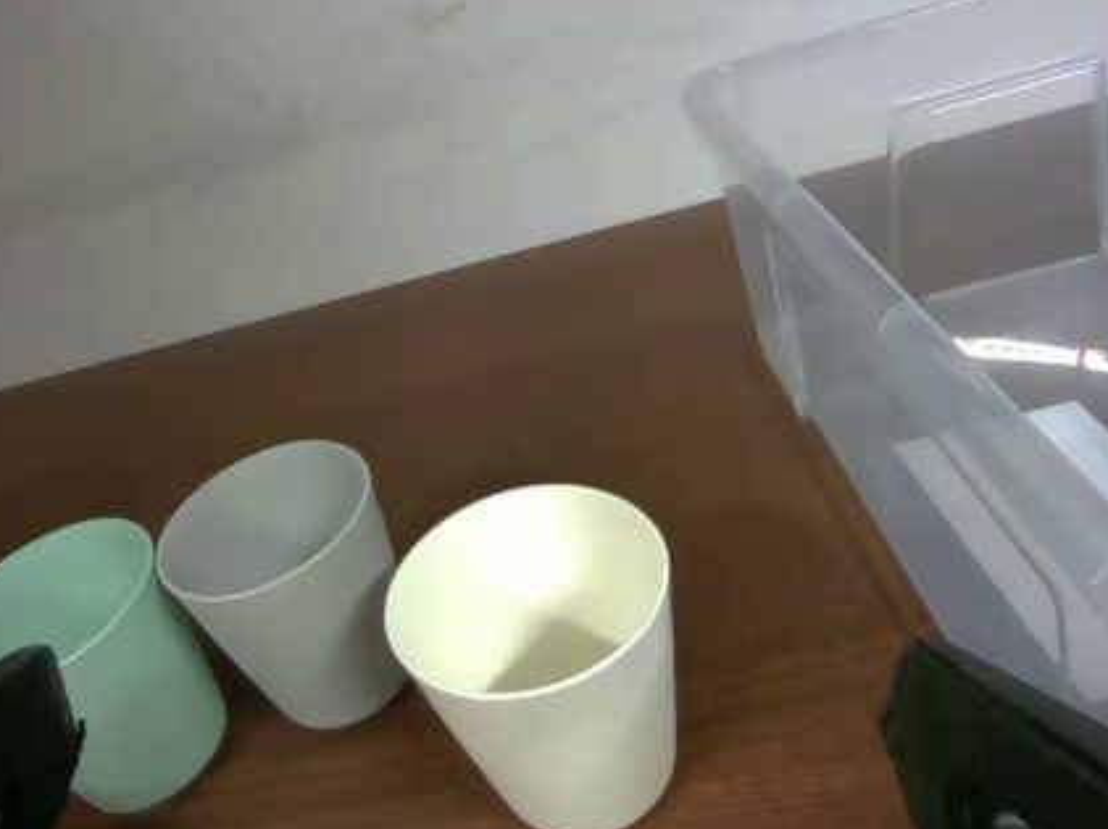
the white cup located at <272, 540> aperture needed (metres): 0.067
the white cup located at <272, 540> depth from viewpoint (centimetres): 33.2
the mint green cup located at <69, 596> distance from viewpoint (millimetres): 325
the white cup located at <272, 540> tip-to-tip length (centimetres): 10.2
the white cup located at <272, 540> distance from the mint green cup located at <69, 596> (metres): 0.079
